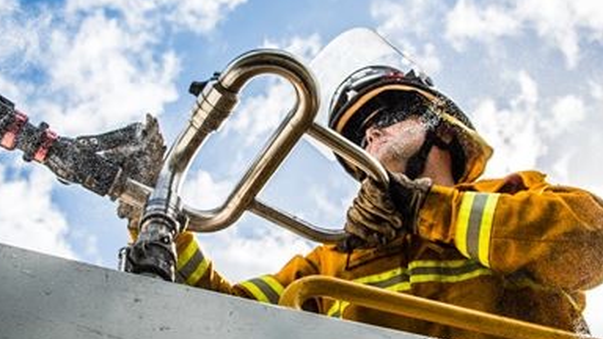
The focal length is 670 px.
What's the camera depth reading for the firefighter seen at (443,223)? In m, please. Tell me briefly.
Approximately 1.007m.

Range to the firefighter's glove seen at (383,211)? In m, please. Tell me briefly.
Estimated at 1.000m.

